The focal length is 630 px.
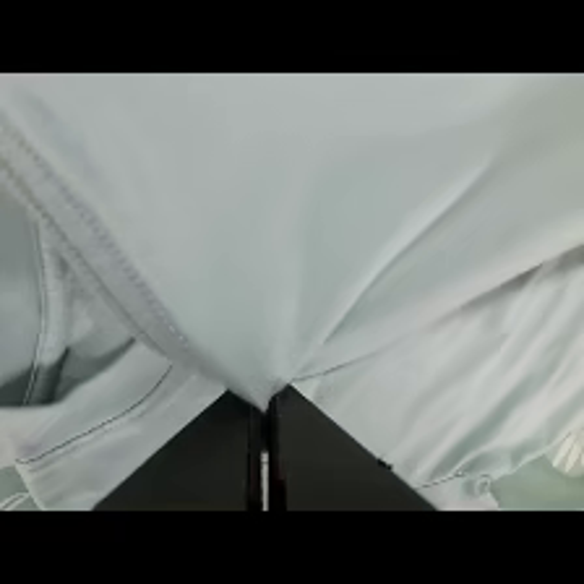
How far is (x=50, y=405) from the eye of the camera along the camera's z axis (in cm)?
24.5

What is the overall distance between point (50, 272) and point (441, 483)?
0.284 meters

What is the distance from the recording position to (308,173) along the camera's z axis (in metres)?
0.274

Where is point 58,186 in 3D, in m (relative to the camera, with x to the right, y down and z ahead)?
(-0.076, -0.041, 0.222)

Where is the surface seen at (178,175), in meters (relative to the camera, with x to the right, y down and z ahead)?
(-0.036, -0.049, 0.243)

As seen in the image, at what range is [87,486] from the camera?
26.2 centimetres

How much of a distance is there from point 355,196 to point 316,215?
0.073ft

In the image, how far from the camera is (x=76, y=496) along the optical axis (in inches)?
10.30

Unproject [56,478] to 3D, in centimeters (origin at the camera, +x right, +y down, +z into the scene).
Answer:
(-8.8, 7.2, 25.5)

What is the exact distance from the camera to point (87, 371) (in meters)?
0.248

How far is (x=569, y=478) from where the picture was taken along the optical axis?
0.480m

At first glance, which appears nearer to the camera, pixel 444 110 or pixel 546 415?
pixel 444 110

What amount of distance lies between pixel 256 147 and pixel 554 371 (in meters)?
0.272

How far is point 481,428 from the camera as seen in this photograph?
39.7cm

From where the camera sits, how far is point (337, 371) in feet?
1.058

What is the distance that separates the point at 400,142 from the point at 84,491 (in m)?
0.209

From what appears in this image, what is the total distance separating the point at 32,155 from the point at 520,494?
1.304ft

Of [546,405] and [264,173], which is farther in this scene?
[546,405]

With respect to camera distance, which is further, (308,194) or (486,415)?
(486,415)

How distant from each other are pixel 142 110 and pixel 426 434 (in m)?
0.250

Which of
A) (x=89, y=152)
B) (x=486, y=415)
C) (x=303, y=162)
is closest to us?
(x=89, y=152)

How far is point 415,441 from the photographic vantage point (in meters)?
0.371

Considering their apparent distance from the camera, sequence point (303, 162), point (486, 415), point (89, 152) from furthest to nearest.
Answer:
point (486, 415) → point (303, 162) → point (89, 152)
